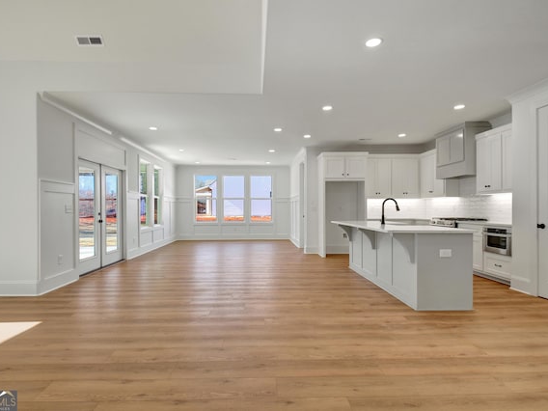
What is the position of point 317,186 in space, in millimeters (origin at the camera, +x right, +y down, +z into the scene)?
(1126, -487, 7694)

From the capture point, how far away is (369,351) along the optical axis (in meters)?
2.41

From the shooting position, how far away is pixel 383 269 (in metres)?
4.30

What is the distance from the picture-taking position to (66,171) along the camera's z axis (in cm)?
456

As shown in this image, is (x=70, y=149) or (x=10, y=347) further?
(x=70, y=149)

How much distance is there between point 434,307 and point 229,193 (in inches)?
343

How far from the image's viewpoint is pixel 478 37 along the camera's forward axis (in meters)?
2.84

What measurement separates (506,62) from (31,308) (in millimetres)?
6125

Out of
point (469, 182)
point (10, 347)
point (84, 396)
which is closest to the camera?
point (84, 396)

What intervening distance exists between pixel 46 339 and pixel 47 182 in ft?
8.07

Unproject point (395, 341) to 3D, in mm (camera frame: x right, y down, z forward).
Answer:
(1050, 1179, 2613)

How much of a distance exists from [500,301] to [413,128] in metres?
3.60

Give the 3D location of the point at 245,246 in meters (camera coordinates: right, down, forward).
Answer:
(-0.89, 1.27, 9.19)

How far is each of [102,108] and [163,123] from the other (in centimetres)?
108

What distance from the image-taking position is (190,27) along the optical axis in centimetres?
363

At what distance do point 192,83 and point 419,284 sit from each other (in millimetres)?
3852

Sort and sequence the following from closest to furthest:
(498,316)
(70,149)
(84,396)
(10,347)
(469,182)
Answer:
(84,396) < (10,347) < (498,316) < (70,149) < (469,182)

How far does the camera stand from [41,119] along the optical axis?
3.99 m

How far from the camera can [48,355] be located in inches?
90.2

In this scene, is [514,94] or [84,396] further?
[514,94]

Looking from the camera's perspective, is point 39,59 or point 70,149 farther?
point 70,149

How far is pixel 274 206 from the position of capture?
446 inches

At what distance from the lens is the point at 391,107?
4.82 m
